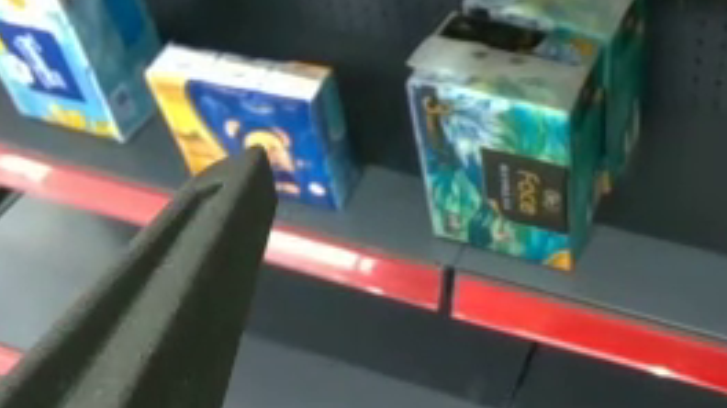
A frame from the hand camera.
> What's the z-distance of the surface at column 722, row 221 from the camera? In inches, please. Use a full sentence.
Measured from the camera, the surface at column 722, row 221 is 30.3 in away.
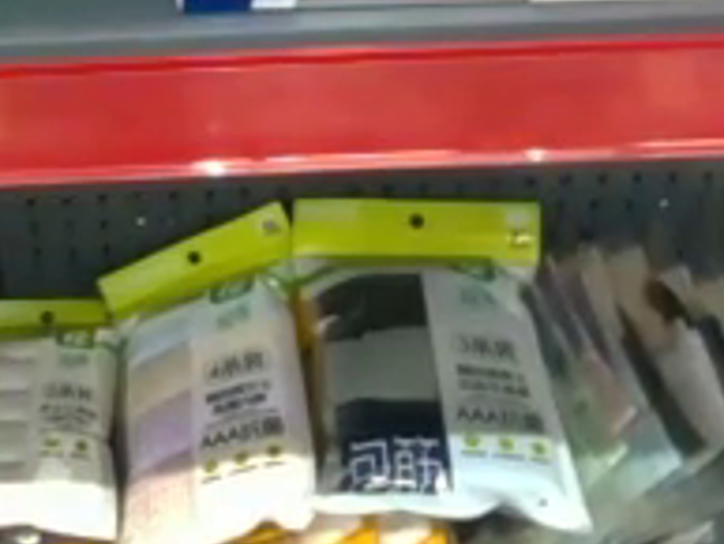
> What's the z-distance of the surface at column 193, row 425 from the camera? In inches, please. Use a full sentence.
Measured from the camera, the surface at column 193, row 425 is 28.5 in away.
